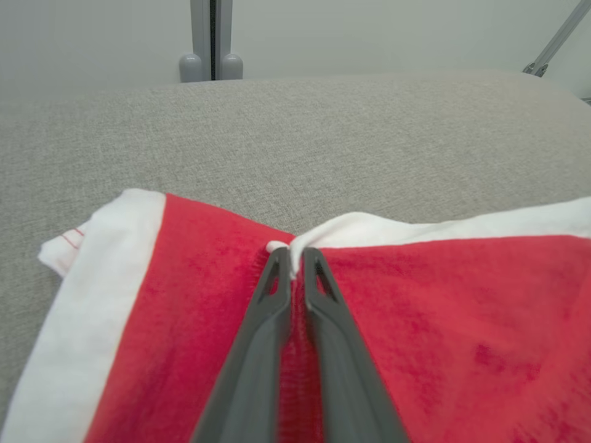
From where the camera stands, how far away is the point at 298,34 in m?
0.569

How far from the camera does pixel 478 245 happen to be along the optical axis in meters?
0.140

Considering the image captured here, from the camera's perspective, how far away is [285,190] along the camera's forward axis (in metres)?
0.179

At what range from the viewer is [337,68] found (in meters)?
0.659

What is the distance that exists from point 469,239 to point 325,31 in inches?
22.75

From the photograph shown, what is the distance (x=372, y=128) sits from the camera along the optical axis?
0.241m

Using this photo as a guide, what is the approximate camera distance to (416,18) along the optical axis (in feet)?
2.096

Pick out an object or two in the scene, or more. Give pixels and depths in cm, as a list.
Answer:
- garment [463, 295]: 12.6 cm

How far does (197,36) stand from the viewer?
0.508 m

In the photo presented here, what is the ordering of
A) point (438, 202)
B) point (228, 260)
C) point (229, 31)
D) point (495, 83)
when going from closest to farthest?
1. point (228, 260)
2. point (438, 202)
3. point (495, 83)
4. point (229, 31)

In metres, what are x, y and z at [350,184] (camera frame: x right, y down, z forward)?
(0.035, -0.023, 0.192)

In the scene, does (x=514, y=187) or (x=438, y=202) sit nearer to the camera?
(x=438, y=202)

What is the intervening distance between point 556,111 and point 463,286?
37.9 centimetres

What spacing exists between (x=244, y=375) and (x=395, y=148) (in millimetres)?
206

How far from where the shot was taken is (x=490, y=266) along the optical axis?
136mm

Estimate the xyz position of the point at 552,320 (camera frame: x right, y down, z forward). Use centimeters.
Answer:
(11.6, 4.5, 12.8)

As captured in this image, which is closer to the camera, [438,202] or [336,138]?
[438,202]

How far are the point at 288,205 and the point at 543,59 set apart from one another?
1143 mm
